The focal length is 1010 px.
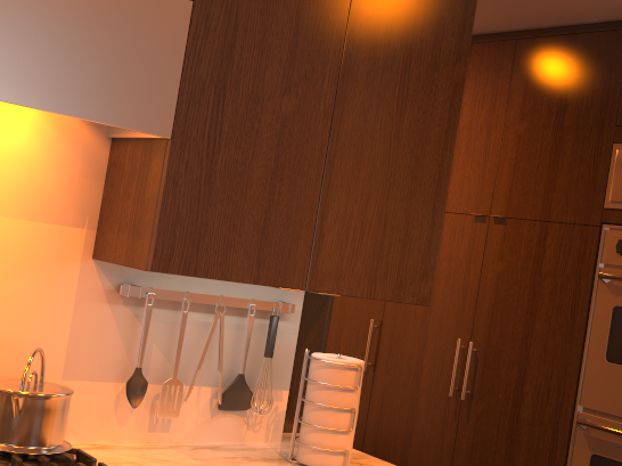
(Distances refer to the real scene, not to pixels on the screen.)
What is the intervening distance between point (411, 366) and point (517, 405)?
660 millimetres

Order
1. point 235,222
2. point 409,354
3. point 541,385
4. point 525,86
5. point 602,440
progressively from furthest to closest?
point 409,354 > point 525,86 > point 541,385 > point 602,440 > point 235,222

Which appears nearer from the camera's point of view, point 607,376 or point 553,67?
point 607,376

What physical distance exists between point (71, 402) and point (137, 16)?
97 centimetres

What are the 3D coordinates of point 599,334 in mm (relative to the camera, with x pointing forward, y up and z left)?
(3859, -391, -1113)

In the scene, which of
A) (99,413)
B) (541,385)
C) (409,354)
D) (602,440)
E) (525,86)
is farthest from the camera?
(409,354)

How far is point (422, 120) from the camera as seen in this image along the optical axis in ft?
9.03

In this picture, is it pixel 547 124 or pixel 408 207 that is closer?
pixel 408 207

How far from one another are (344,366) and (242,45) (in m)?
0.86

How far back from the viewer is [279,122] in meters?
2.47

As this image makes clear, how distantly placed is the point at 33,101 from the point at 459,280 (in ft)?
9.01

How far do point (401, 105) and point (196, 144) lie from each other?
25.1 inches

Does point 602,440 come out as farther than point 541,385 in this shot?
No

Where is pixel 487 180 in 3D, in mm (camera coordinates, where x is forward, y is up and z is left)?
(4453, 232, -781)

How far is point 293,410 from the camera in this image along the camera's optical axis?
3110mm

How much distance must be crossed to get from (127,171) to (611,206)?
217 centimetres

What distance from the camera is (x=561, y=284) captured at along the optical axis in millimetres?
4051

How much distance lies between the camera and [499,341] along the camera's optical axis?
4272 millimetres

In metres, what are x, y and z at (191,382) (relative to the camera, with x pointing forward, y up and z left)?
(2.69, -0.39, 0.31)

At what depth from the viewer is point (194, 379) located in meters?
2.69

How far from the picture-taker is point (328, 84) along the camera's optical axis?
2.55 metres

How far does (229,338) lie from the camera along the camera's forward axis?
2800 mm

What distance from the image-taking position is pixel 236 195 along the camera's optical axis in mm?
2416
